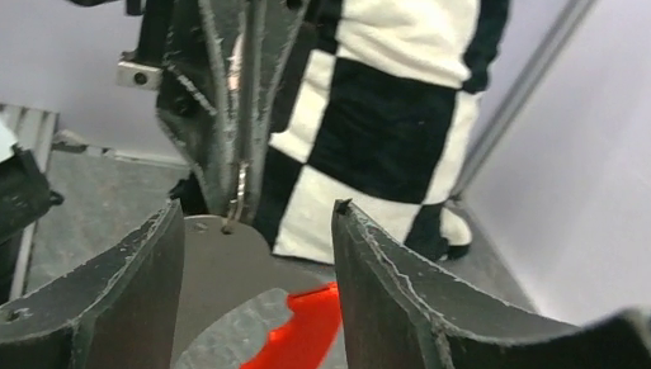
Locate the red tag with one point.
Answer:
(277, 363)

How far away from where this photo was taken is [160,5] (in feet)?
0.718

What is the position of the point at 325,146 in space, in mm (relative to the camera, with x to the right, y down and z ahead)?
(-2, -46, 650)

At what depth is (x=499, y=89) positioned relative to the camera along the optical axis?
956mm

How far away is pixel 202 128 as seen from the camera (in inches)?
7.92

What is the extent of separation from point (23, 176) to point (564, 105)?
782 mm

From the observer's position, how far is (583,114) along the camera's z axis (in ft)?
2.838

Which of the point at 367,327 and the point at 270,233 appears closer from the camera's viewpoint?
the point at 367,327

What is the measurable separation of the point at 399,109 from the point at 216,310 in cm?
47.5

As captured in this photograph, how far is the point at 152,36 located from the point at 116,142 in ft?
2.109

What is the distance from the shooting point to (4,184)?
1.448 ft

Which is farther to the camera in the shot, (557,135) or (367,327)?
(557,135)

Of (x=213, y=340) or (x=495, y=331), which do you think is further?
(x=213, y=340)

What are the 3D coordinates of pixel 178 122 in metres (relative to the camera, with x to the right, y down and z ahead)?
(-0.058, -0.025, 0.211)

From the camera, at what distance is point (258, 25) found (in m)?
0.187

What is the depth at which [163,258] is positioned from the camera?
104 mm

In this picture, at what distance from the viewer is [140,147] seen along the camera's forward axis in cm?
83.5

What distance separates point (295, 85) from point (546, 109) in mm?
779
